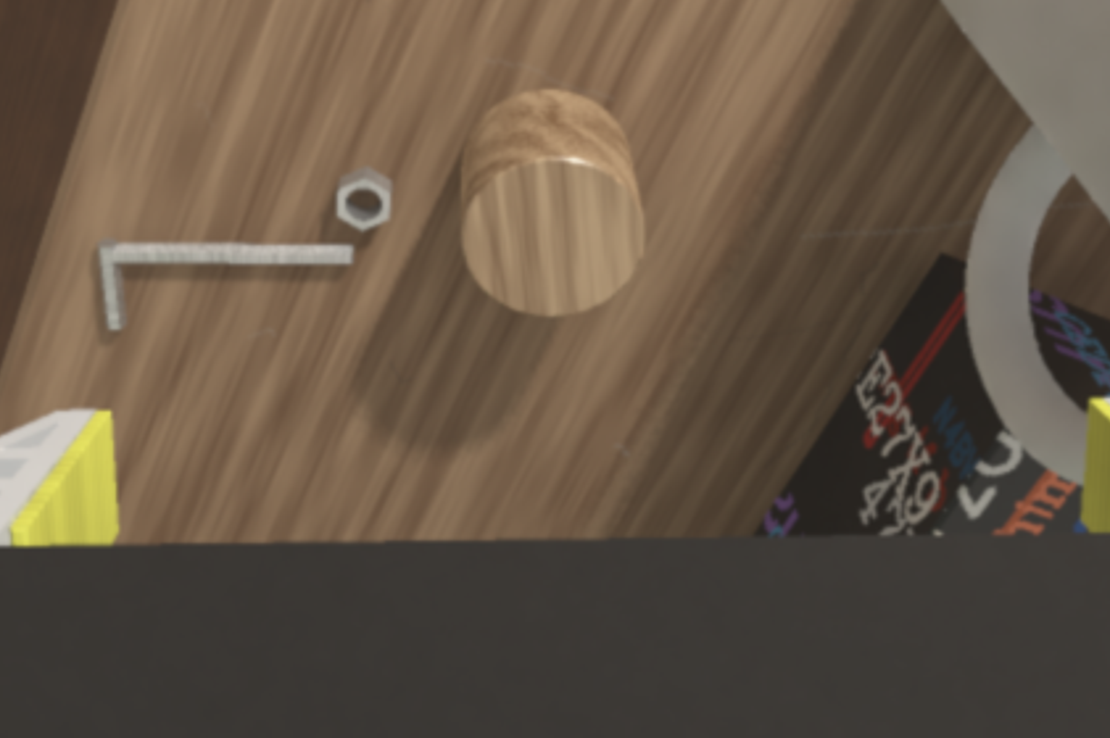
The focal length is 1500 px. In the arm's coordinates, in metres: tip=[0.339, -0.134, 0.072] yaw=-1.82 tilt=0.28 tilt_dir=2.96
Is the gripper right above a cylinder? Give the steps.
Cylinder: pixel (549, 204)
Spot straight below the gripper: (549, 52)
Gap right in the picture ~ -0.001 m
Gap up in the picture ~ -0.016 m
Picture right, in the arm's axes = (cos(yaw), sin(yaw)) = (cos(-1.82), sin(-1.82)) = (-0.247, -0.969)
Picture up, in the arm's axes = (-sin(yaw), cos(yaw)) = (0.969, -0.247)
Move = gap right * picture right + gap up * picture up = -0.001 * (-0.247, -0.969) + (-0.016) * (0.969, -0.247) = (-0.015, 0.005) m
Target = tip + move = (0.339, -0.134) + (-0.015, 0.005) = (0.324, -0.129) m
Length of the move = sqrt((-0.015)**2 + 0.005**2) = 0.016 m
Lined up (within 0.02 m)? 0.016 < 0.02, so yes
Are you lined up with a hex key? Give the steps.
Hex key: pixel (199, 254)
Spot straight below the gripper: (549, 52)
Gap right in the picture ~ -0.067 m
Gap up in the picture ~ -0.039 m
Picture right, in the arm's axes = (cos(yaw), sin(yaw)) = (cos(-1.82), sin(-1.82)) = (-0.247, -0.969)
Picture up, in the arm's axes = (-sin(yaw), cos(yaw)) = (0.969, -0.247)
Move = gap right * picture right + gap up * picture up = -0.067 * (-0.247, -0.969) + (-0.039) * (0.969, -0.247) = (-0.021, 0.075) m
Target = tip + move = (0.339, -0.134) + (-0.021, 0.075) = (0.318, -0.059) m
Length of the move = sqrt((-0.021)**2 + 0.075**2) = 0.078 m
Lined up (within 0.02 m)? 0.078 >= 0.02, so no
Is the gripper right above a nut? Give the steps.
Nut: pixel (357, 212)
Spot straight below the gripper: (549, 52)
Gap right in the picture ~ -0.036 m
Gap up in the picture ~ -0.031 m
Picture right, in the arm's axes = (cos(yaw), sin(yaw)) = (cos(-1.82), sin(-1.82)) = (-0.247, -0.969)
Picture up, in the arm's axes = (-sin(yaw), cos(yaw)) = (0.969, -0.247)
Move = gap right * picture right + gap up * picture up = -0.036 * (-0.247, -0.969) + (-0.031) * (0.969, -0.247) = (-0.021, 0.043) m
Target = tip + move = (0.339, -0.134) + (-0.021, 0.043) = (0.318, -0.091) m
Length of the move = sqrt((-0.021)**2 + 0.043**2) = 0.048 m
Lined up (within 0.02 m)? 0.048 >= 0.02, so no
